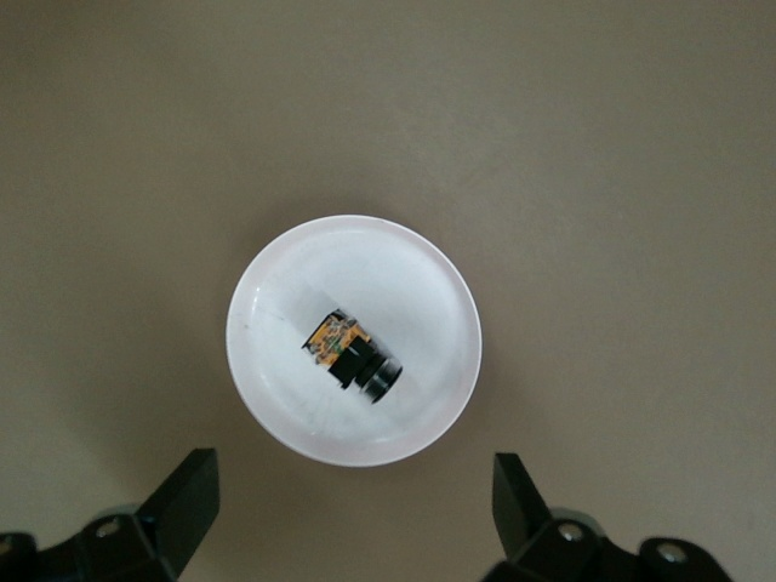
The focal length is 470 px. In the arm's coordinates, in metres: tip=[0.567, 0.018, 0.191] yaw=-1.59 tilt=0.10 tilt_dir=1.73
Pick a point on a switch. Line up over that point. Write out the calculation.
Switch: pixel (353, 355)
Where the gripper would land: (398, 340)
Gap right in the picture ≈ -0.029 m
Gap up in the picture ≈ -0.005 m
Picture right, in the arm's axes = (cos(yaw), sin(yaw)) = (cos(-1.59), sin(-1.59)) = (-0.019, -1.000)
Picture up, in the arm's axes = (-sin(yaw), cos(yaw)) = (1.000, -0.019)
Move = gap right * picture right + gap up * picture up = -0.029 * (-0.019, -1.000) + (-0.005) * (1.000, -0.019) = (-0.004, 0.029) m
New position = tip + move = (0.567, 0.018) + (-0.004, 0.029) = (0.563, 0.047) m
Distance to move = sqrt((-0.004)^2 + 0.029^2) = 0.029 m
Already lined up (within 0.02 m)? 0.029 >= 0.02, so no
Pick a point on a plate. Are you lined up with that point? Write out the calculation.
Plate: pixel (298, 399)
Where the gripper would land: (398, 340)
Gap right in the picture ≈ -0.077 m
Gap up in the picture ≈ -0.047 m
Picture right, in the arm's axes = (cos(yaw), sin(yaw)) = (cos(-1.59), sin(-1.59)) = (-0.019, -1.000)
Picture up, in the arm's axes = (-sin(yaw), cos(yaw)) = (1.000, -0.019)
Move = gap right * picture right + gap up * picture up = -0.077 * (-0.019, -1.000) + (-0.047) * (1.000, -0.019) = (-0.046, 0.078) m
New position = tip + move = (0.567, 0.018) + (-0.046, 0.078) = (0.521, 0.096) m
Distance to move = sqrt((-0.046)^2 + 0.078^2) = 0.091 m
Lined up (within 0.02 m)? 0.091 >= 0.02, so no
